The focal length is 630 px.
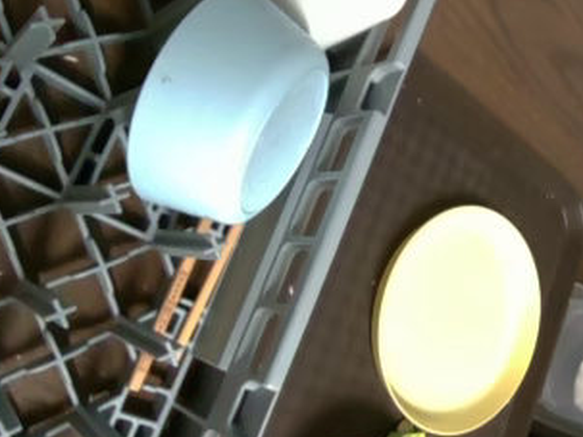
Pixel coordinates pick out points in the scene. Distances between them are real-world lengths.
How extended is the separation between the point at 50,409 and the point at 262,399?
12.3 cm

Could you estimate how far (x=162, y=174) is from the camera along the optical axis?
0.927 ft

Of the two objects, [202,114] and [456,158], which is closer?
[202,114]

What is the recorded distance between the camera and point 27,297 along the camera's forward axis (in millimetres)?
324

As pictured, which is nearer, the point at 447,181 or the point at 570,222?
the point at 447,181

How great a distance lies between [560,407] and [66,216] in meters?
0.46

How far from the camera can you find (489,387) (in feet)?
1.69

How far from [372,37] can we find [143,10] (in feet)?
0.43

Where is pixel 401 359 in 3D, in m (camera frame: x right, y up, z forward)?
(0.085, -0.109, 0.473)

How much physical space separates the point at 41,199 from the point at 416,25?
0.737 ft

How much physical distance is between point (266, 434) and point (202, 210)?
19.2cm

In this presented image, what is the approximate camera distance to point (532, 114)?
0.56 m

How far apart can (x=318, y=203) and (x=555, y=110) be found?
33.2 centimetres

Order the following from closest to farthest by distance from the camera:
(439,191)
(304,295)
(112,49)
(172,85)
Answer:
(172,85) < (304,295) < (112,49) < (439,191)

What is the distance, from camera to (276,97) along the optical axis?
0.28 m

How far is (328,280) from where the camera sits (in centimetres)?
44.1

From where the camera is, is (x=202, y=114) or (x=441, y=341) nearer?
(x=202, y=114)

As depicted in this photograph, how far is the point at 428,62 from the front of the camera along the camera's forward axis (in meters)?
0.48

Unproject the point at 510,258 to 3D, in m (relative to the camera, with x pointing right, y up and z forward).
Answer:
(0.189, -0.034, 0.521)

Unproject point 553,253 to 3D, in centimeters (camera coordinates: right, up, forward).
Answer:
(24.8, -3.2, 57.2)

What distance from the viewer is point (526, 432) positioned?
54.0 cm

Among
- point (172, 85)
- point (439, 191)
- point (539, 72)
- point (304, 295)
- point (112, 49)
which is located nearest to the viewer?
point (172, 85)

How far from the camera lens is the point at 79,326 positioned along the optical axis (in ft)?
1.16
